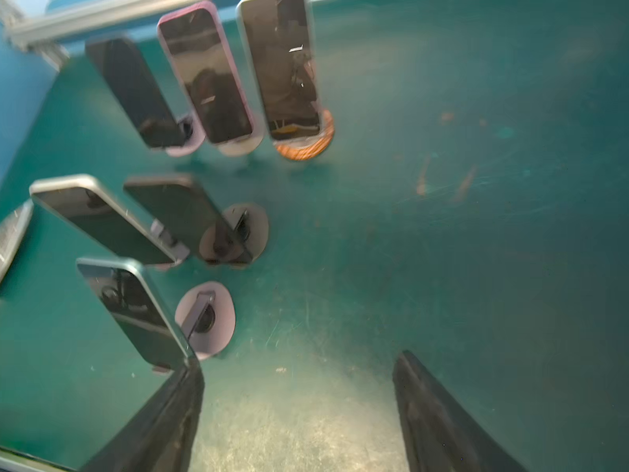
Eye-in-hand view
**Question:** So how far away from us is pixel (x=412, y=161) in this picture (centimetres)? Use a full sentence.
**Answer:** From where the picture was taken, pixel (x=412, y=161) is about 34.6 centimetres away.

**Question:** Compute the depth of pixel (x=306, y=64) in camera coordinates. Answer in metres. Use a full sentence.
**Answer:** The distance between the lens and pixel (x=306, y=64) is 0.276 metres.

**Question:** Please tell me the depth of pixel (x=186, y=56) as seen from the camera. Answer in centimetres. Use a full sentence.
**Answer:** The depth of pixel (x=186, y=56) is 28.9 centimetres.

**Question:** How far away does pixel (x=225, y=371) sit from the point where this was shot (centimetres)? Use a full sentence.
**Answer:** The distance between the lens and pixel (x=225, y=371) is 31.0 centimetres.

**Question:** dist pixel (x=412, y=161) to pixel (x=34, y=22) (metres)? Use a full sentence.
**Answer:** The actual distance between pixel (x=412, y=161) and pixel (x=34, y=22) is close to 0.819 metres.

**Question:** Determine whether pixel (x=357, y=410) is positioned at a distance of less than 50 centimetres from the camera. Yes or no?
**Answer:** yes

